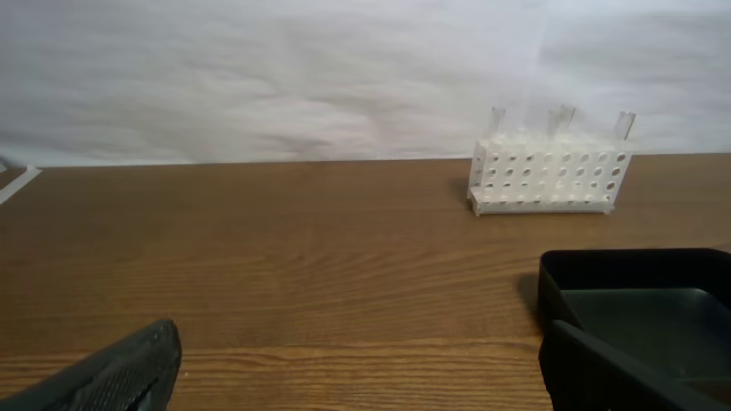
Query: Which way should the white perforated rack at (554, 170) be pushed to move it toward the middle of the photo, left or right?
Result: left
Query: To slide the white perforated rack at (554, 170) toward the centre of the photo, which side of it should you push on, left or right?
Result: right
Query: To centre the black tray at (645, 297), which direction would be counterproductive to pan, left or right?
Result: left
